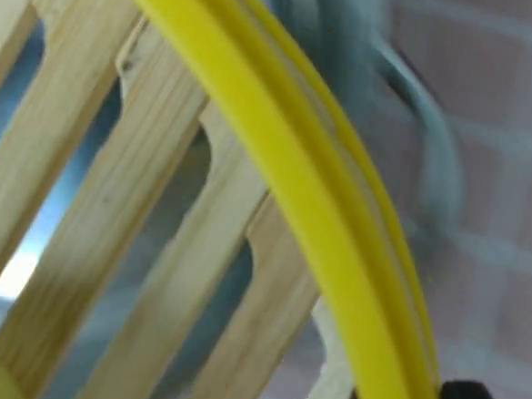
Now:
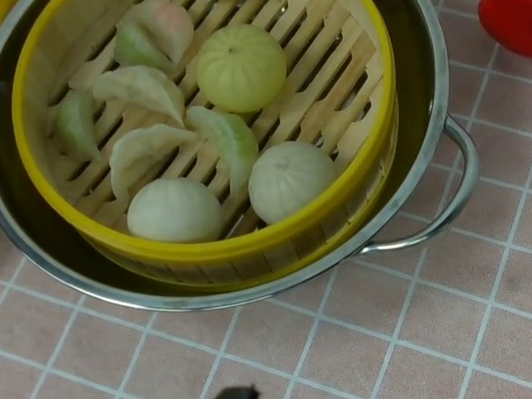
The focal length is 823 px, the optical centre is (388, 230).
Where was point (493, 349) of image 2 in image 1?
out of view
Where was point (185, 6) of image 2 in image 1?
out of view
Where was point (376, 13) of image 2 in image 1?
out of view
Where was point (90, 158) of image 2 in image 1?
out of view
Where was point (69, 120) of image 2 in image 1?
out of view
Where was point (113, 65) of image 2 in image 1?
out of view
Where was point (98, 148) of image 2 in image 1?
out of view
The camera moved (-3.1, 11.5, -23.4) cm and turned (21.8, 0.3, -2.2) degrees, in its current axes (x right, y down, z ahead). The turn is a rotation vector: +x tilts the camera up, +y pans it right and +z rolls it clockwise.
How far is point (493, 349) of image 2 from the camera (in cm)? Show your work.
In image 1: out of view, so can't triangulate
Estimated depth ≈ 48.6 cm
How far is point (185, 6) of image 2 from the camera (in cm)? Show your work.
In image 1: out of view, so can't triangulate
Estimated depth ≈ 52.9 cm
